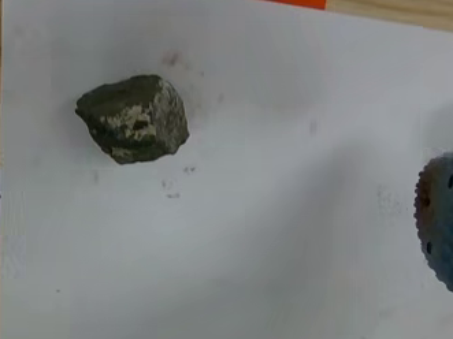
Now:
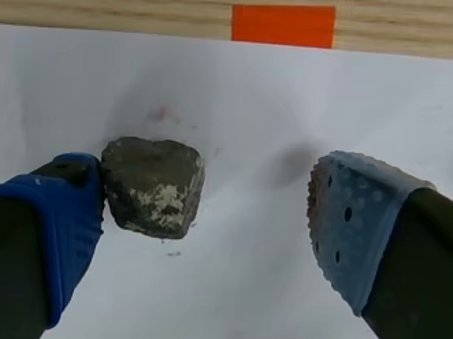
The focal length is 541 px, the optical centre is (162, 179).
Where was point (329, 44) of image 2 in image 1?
[323, 6]
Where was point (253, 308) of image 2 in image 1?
[240, 255]
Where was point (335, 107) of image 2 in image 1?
[325, 64]
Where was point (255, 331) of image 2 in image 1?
[239, 279]
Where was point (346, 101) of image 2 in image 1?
[335, 60]
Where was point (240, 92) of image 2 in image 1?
[244, 44]
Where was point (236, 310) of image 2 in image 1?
[224, 257]
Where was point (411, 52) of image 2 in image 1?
[392, 19]
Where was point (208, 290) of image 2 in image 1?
[200, 235]
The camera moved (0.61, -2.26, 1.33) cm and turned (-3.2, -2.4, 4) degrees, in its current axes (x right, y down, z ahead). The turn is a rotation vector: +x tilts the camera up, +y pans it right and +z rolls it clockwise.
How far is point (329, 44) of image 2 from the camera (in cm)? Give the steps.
In image 1: (323, 6)
Lens distortion: small
Corrected for the turn = (323, 6) rotated by (3.2, 2.4, -4) degrees = (338, -43)
Disparity in y = -43 − 44 = -87 px
Pixels from centre = -43 − 179 = -222 px
Depth = (focal length × move down − pixels from centre × move ahead) / disparity = (541 × (-2.26) − (-222) × 1.33) / (-87) = (-1222.66 − (-295.26)) / (-87) = -927.4 / (-87) = 10.7 cm
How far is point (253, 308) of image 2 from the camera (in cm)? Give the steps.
In image 1: (240, 255)
Lens distortion: small
Corrected for the turn = (240, 255) rotated by (3.2, 2.4, -4) degrees = (267, 218)
Disparity in y = 218 − 308 = -90 px
Pixels from centre = 218 − 179 = 39 px
Depth = (focal length × move down − pixels from centre × move ahead) / disparity = (541 × (-2.26) − 39 × 1.33) / (-90) = (-1222.66 − 51.87) / (-90) = -1274.53 / (-90) = 14.2 cm
